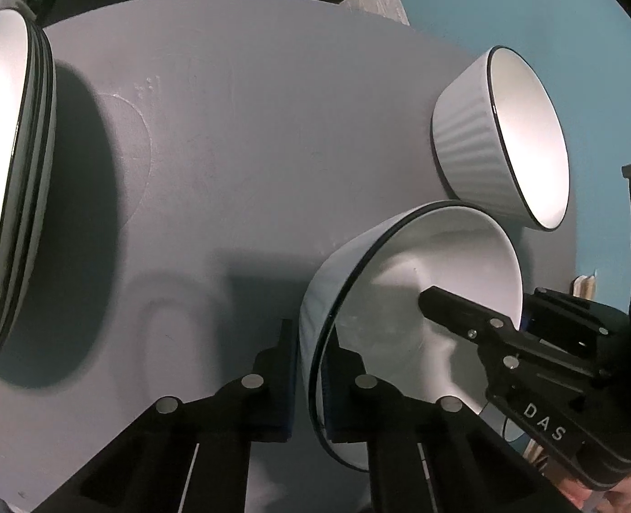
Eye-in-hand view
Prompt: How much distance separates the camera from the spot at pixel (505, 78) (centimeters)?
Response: 12.0 centimeters.

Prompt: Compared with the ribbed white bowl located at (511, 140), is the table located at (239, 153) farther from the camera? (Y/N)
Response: N.

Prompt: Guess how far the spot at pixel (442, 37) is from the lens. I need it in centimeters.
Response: 14.8 centimeters.

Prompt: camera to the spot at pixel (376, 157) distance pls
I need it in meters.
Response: 0.136 meters.

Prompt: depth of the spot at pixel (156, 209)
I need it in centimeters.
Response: 10.3 centimeters.

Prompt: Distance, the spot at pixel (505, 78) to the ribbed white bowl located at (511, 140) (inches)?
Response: 2.0 inches.

